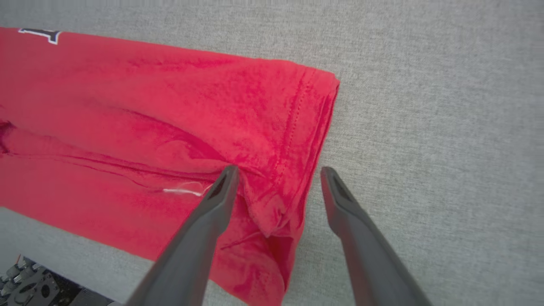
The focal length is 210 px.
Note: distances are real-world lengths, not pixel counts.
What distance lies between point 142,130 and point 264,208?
0.333 ft

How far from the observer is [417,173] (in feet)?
0.393

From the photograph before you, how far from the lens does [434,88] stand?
12.3 cm

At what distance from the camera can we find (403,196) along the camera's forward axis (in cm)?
12.0

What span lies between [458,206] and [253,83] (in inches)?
5.44

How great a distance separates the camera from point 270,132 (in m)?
0.127

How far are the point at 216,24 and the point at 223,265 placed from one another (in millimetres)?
166

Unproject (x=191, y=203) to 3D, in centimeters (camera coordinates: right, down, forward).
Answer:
(-5.2, 3.4, 13.6)

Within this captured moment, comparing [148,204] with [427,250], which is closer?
[427,250]

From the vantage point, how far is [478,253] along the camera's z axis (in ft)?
0.366

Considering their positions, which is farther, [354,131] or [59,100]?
[59,100]

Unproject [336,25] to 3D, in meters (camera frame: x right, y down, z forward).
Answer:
(0.043, -0.085, 0.137)

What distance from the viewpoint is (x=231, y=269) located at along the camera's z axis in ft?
0.420

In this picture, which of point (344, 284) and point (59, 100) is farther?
point (59, 100)

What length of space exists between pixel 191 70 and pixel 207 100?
0.026 m

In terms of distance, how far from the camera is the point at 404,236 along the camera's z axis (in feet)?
0.388

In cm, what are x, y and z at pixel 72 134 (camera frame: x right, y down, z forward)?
(-15.2, -1.3, 15.4)

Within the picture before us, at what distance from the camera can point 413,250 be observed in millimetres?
117

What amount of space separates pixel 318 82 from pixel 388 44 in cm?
5.7

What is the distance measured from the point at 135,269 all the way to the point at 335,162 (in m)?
0.164

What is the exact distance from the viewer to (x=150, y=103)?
0.138m
